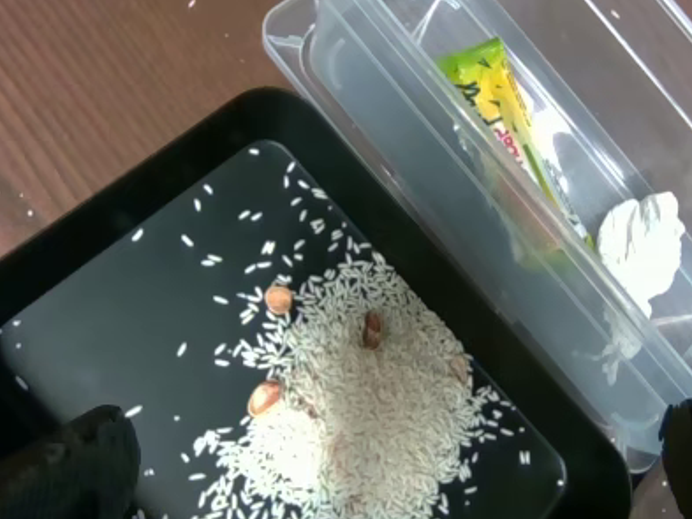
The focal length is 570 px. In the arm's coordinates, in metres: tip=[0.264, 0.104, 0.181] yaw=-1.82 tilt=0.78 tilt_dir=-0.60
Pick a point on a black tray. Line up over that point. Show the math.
Black tray: pixel (92, 299)
Spot straight below the gripper: (261, 406)
Gap right in the picture ≈ -0.080 m
Gap up in the picture ≈ 0.047 m
Picture right, in the arm's axes = (cos(yaw), sin(yaw)) = (cos(-1.82), sin(-1.82)) = (-0.247, -0.969)
Picture up, in the arm's axes = (-sin(yaw), cos(yaw)) = (0.969, -0.247)
Move = gap right × picture right + gap up × picture up = -0.080 × (-0.247, -0.969) + 0.047 × (0.969, -0.247) = (0.065, 0.066) m
New position = tip + move = (0.264, 0.104) + (0.065, 0.066) = (0.329, 0.170) m
Distance to move = √(0.065² + 0.066²) = 0.093 m
Lined up already (within 0.02 m)? 0.093 ≥ 0.02, so no
